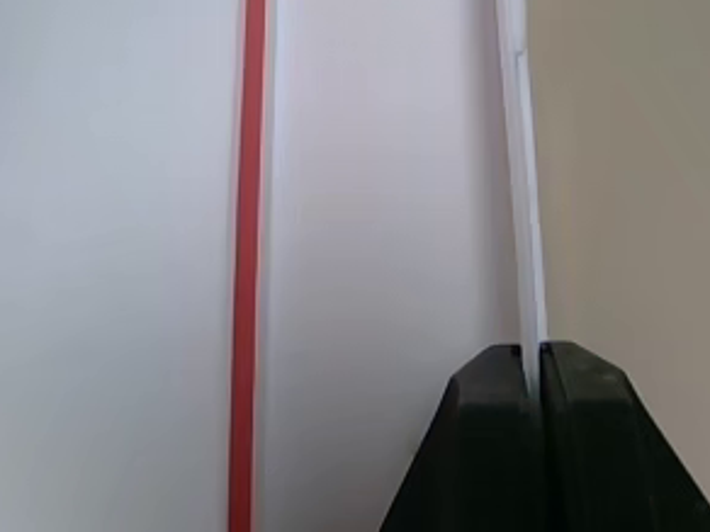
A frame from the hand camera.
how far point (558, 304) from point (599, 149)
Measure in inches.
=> 0.9
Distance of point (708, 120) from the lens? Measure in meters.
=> 0.132
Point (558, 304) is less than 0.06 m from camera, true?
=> no
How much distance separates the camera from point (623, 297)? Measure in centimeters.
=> 12.4
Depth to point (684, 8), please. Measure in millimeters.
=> 140
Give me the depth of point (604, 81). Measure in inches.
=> 5.4
